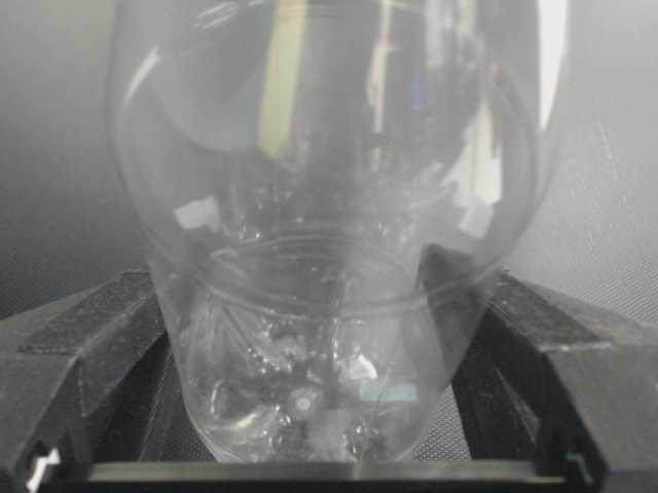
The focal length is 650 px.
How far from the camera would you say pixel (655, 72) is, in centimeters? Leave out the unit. 21.5
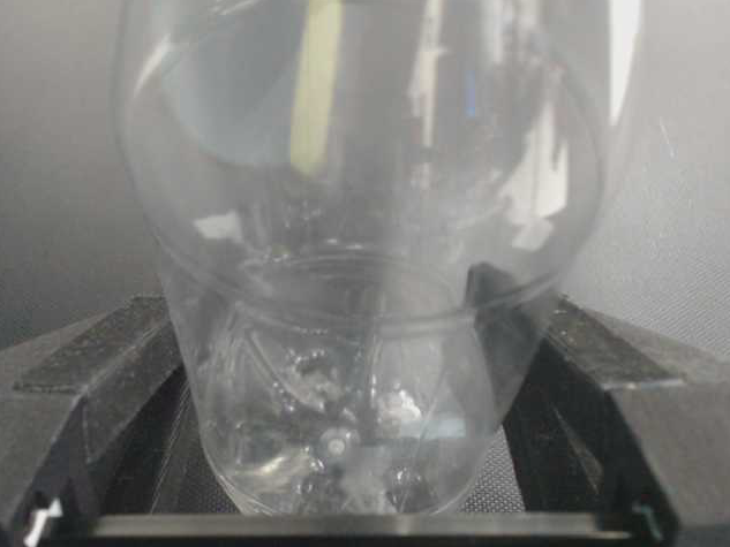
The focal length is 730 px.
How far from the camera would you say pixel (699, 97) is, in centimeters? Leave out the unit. 18.1
